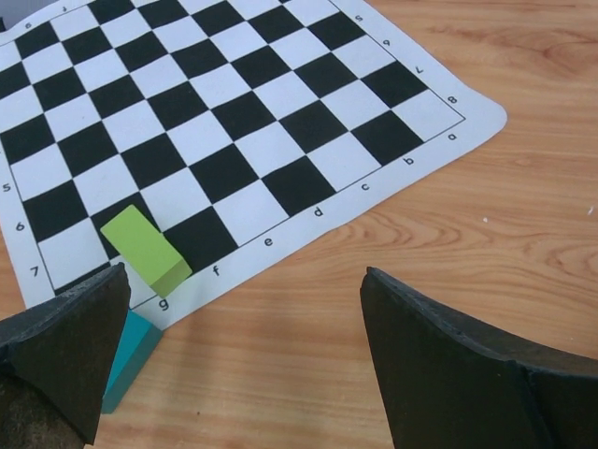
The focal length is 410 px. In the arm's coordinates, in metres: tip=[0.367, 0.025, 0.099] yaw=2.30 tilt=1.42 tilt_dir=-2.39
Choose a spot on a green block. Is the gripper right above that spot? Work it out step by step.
Green block: at (149, 253)
Spot straight below the gripper: (261, 339)
Error right in the image ≈ -0.060 m
Error up in the image ≈ 0.041 m
Image right, in the arm's axes = (cos(yaw), sin(yaw)) = (cos(2.30), sin(2.30)) = (-0.666, 0.746)
Image up, in the arm's axes = (-sin(yaw), cos(yaw)) = (-0.746, -0.666)
Move = error right × image right + error up × image up = -0.060 × (-0.666, 0.746) + 0.041 × (-0.746, -0.666) = (0.009, -0.072) m
Goal = tip + move = (0.367, 0.025) + (0.009, -0.072) = (0.376, -0.047) m
Length of the move = √(0.009² + (-0.072)²) = 0.073 m
Lined up (within 0.02 m)? 0.073 ≥ 0.02, so no
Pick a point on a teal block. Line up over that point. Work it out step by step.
Teal block: at (141, 336)
Spot straight below the gripper: (261, 339)
Error right in the image ≈ -0.059 m
Error up in the image ≈ -0.005 m
Image right, in the arm's axes = (cos(yaw), sin(yaw)) = (cos(2.30), sin(2.30)) = (-0.666, 0.746)
Image up, in the arm's axes = (-sin(yaw), cos(yaw)) = (-0.746, -0.666)
Move = error right × image right + error up × image up = -0.059 × (-0.666, 0.746) + (-0.005) × (-0.746, -0.666) = (0.043, -0.041) m
Goal = tip + move = (0.367, 0.025) + (0.043, -0.041) = (0.410, -0.016) m
Length of the move = √(0.043² + (-0.041)²) = 0.059 m
Already lined up (within 0.02 m)? 0.059 ≥ 0.02, so no
